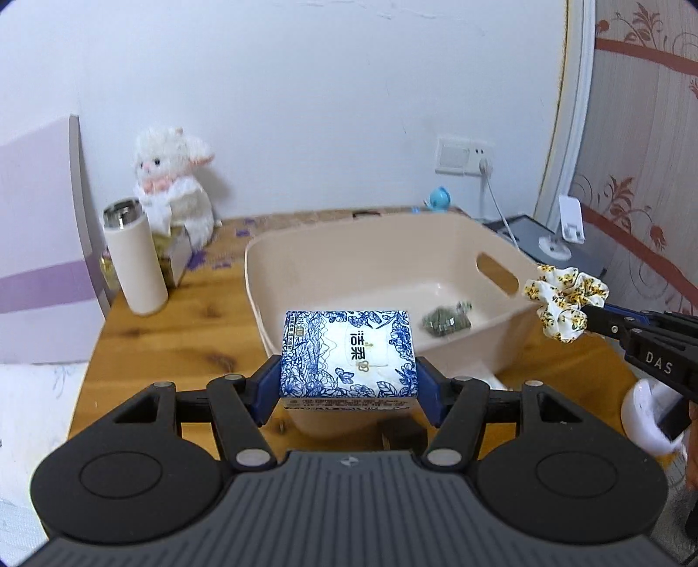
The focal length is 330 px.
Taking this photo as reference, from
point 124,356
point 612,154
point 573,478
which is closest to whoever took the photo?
point 573,478

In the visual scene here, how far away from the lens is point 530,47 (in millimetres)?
556

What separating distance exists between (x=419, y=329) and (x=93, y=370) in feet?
1.350

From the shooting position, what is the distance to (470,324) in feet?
1.262

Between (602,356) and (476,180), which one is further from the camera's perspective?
(476,180)

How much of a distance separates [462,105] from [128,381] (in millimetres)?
793

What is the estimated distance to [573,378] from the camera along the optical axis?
12.95 inches

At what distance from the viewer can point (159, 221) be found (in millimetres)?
420

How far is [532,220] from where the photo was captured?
0.818m

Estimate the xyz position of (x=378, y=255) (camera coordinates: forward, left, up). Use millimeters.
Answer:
(411, -36, 35)

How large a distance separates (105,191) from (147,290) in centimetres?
34.0

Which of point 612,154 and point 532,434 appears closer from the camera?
point 532,434

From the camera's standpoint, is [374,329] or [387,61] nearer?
[374,329]

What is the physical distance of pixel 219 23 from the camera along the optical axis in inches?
16.00

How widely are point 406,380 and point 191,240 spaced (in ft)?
1.601

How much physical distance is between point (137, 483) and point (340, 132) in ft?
2.149

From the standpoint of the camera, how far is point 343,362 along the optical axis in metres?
0.133

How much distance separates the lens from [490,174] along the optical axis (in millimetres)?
754

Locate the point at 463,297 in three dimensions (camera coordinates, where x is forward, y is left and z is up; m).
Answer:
(0.434, -0.158, -0.019)

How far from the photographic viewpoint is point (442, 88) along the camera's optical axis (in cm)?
59.2

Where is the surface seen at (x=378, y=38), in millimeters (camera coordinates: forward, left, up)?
(500, -54, 477)

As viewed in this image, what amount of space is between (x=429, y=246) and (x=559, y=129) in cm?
67.5

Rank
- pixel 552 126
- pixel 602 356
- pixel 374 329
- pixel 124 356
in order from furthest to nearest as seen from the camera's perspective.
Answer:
pixel 552 126
pixel 602 356
pixel 124 356
pixel 374 329
